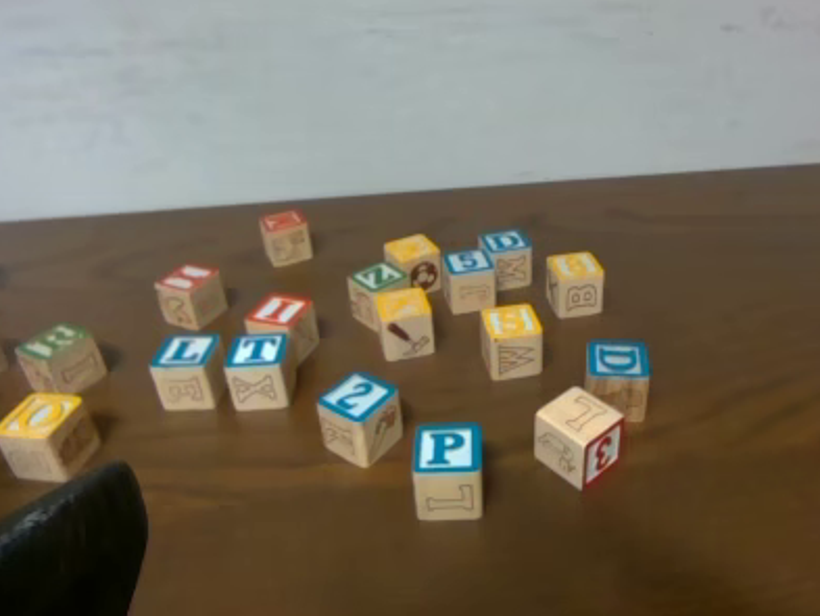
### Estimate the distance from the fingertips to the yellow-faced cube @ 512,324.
11.3in

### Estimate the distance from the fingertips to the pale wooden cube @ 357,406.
9.4in

